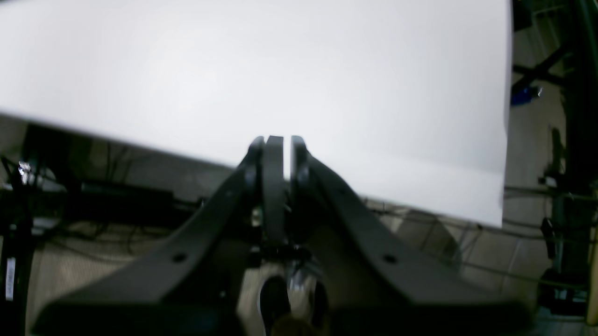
(1) Tell me the distance from the viewpoint to the spot at [178, 27]. A rough figure will do.
Solution: I'd estimate 138mm.
(2) Depth estimate for the spot at [249, 44], please. A rough figure will do.
Solution: It's roughly 159mm from the lens.
(3) Work out which of the spot at [466, 136] and the spot at [343, 158] is closer to the camera.
Solution: Going with the spot at [343, 158].
(4) Estimate how far the spot at [259, 101] lies from the spot at [168, 123] in the physical scene. A rough figure will do.
Solution: Around 55mm, point to point.
(5) Give me the depth of the spot at [183, 75]. A rough figure will do.
Solution: 140mm from the camera.
(6) Is the spot at [259, 101] nearer to the point the photo was taken from than the spot at [168, 123]?
Solution: no
